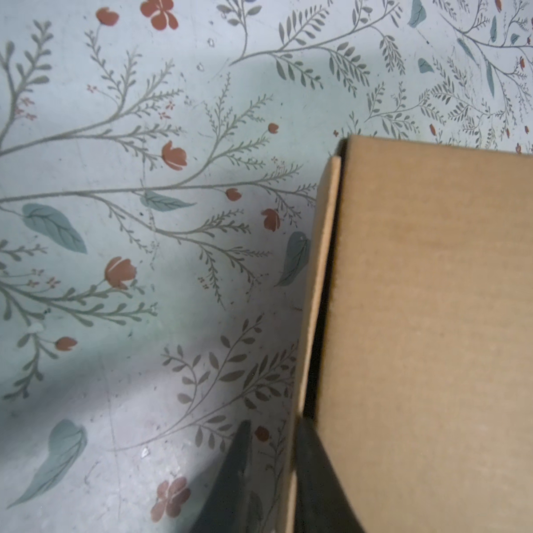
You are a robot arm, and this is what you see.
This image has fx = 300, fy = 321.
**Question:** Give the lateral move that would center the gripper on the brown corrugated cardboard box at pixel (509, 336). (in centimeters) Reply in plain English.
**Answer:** It comes to 7.1 cm to the right.

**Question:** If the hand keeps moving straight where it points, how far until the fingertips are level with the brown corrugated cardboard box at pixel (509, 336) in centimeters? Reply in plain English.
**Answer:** Approx. 0.9 cm.

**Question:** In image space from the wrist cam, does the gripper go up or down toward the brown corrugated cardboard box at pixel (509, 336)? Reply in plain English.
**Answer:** Up in the wrist-cam view.

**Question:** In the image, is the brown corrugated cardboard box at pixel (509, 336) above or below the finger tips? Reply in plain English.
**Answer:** The brown corrugated cardboard box at pixel (509, 336) appears above the finger tips in the image.

